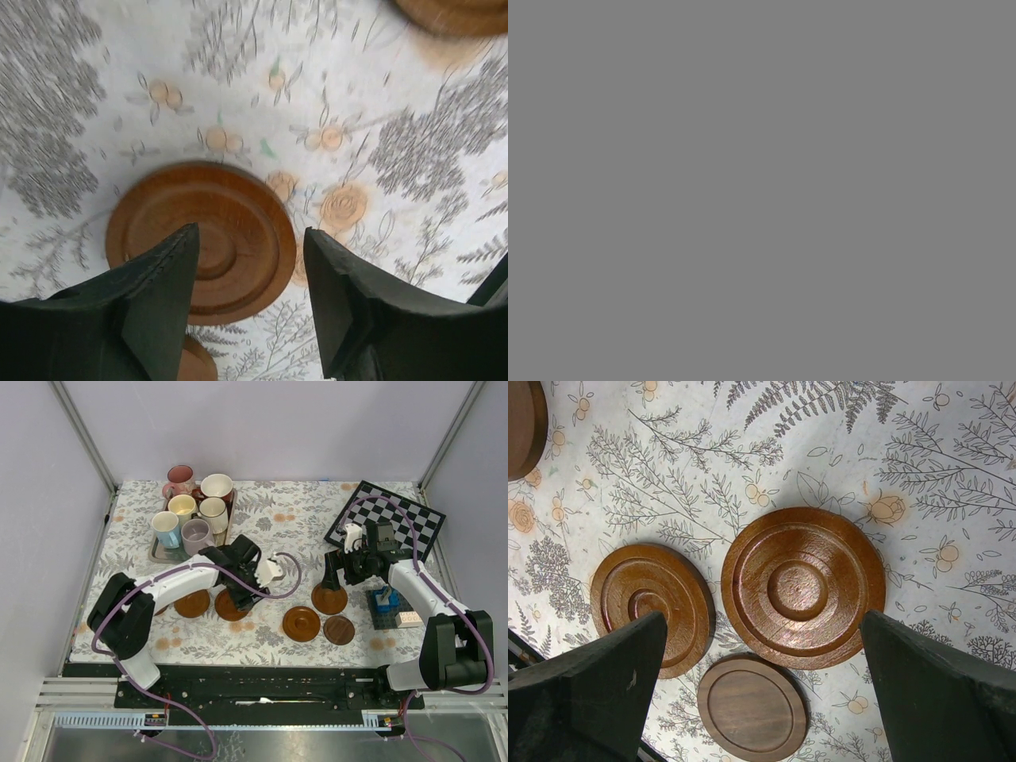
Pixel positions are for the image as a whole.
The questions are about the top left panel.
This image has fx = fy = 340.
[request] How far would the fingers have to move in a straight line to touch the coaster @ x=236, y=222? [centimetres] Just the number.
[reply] 4.5
